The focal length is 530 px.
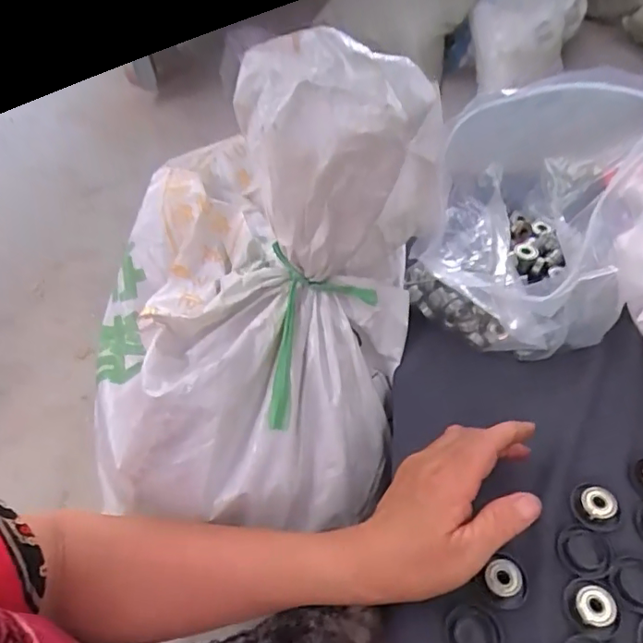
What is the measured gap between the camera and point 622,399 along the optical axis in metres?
0.411

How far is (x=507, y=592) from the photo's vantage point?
0.332 metres

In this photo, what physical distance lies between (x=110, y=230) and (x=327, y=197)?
3.395 feet

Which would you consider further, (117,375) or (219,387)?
(117,375)

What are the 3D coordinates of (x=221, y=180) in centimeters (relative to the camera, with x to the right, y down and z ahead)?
(-9.8, -13.8, 51.7)

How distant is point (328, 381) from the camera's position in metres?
0.401

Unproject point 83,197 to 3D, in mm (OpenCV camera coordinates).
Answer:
(-587, -306, 1300)

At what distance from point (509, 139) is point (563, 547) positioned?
0.312 meters

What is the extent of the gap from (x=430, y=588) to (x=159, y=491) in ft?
0.652

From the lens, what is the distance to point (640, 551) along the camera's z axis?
349mm

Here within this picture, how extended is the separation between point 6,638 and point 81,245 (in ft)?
3.787

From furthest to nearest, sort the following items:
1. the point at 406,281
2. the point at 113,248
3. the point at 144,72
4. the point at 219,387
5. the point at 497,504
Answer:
the point at 144,72 > the point at 113,248 > the point at 406,281 > the point at 219,387 > the point at 497,504

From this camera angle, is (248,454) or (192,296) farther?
(192,296)

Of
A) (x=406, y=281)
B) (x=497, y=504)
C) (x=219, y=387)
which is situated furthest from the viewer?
(x=406, y=281)

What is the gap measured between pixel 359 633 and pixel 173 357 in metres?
0.237

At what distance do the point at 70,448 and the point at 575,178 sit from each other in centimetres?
94.4

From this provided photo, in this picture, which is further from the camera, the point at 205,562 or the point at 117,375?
the point at 117,375

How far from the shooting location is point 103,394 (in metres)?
0.425

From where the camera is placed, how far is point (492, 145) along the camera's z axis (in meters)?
0.439

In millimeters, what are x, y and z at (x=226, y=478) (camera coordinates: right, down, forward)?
(-68, 113, 380)

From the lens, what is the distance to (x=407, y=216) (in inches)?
17.68

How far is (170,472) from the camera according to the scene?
376mm

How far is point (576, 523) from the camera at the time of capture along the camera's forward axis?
359mm
